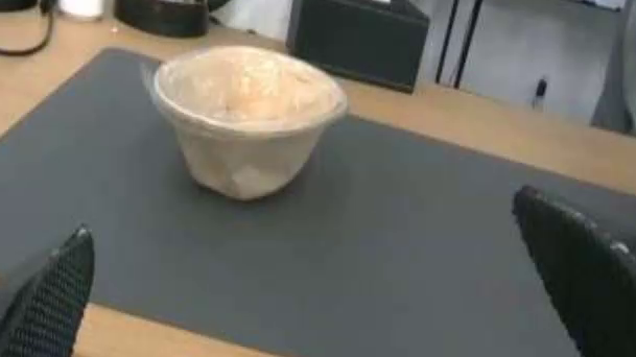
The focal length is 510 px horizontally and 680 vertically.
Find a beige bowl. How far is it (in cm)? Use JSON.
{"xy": [271, 133], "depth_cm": 36.4}
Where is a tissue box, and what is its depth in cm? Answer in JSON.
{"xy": [361, 39], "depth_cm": 76.5}
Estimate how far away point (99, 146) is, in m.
0.45
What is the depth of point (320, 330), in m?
0.32
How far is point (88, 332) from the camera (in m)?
0.28
